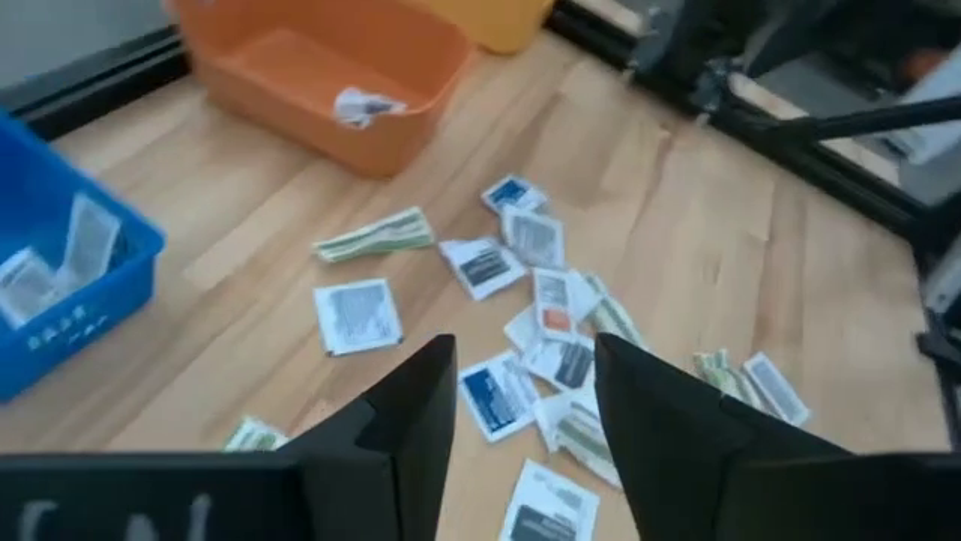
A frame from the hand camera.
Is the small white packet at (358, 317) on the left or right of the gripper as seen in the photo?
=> left
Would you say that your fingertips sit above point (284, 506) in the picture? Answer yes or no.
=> yes
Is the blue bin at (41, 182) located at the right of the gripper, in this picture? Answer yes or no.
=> no
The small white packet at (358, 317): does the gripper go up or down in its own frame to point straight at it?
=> down
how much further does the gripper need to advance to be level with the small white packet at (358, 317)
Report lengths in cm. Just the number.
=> 19.3
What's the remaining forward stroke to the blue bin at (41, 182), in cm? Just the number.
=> 17.5
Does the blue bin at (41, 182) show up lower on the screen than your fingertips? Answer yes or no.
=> no
